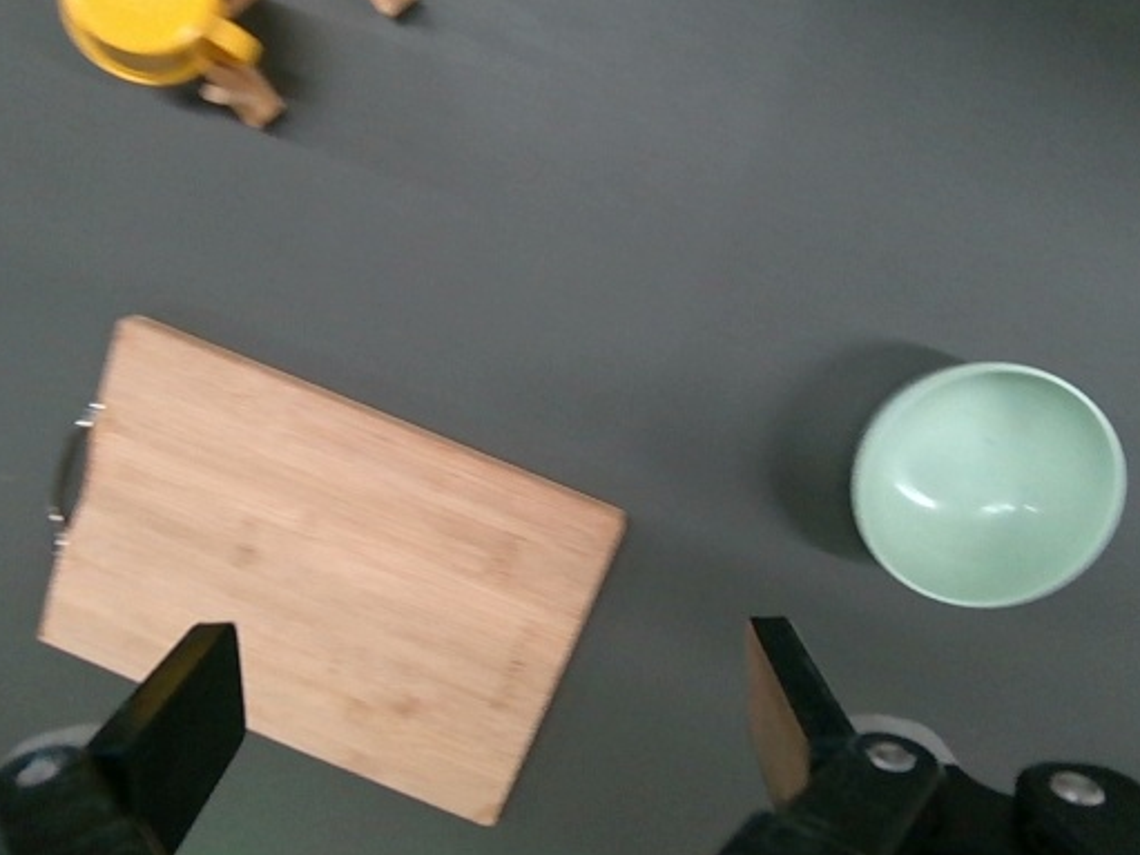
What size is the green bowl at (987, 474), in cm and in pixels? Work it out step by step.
Physical size ≈ 12.9 cm
Edge pixels: (989, 364), (989, 606)
Apparent size = 606 − 364 = 242 px
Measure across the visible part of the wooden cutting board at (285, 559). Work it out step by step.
Physical size ≈ 32.7 cm
Edge pixels: (84, 478), (560, 671)
Apparent size = √((560 − 84)² + (671 − 478)²) = 514 px
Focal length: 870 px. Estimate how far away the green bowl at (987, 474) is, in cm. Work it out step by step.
Distance from the camera = focal length × physical size / apparent size = 870 × 12.9 / 242 = 46.4 cm
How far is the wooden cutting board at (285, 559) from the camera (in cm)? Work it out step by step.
Distance from the camera = focal length × physical size / apparent size = 870 × 32.7 / 514 = 55.3 cm
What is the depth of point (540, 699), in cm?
54.4
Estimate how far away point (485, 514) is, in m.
0.523
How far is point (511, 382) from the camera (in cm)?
52.0
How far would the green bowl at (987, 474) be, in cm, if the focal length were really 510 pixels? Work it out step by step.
Distance from the camera = focal length × physical size / apparent size = 510 × 12.9 / 242 = 27.2 cm
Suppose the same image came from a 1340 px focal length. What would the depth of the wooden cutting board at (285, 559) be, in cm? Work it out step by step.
Distance from the camera = focal length × physical size / apparent size = 1340 × 32.7 / 514 = 85.2 cm
